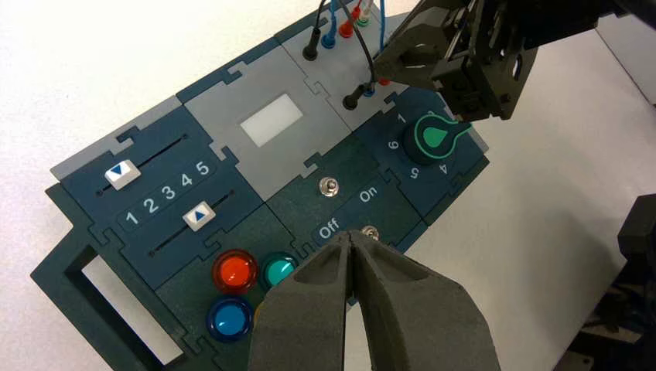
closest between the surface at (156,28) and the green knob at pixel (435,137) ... The green knob at pixel (435,137)
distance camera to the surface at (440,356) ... 69mm
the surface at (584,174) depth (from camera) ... 486mm
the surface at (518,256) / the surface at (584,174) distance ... 180mm
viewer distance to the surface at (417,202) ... 302mm
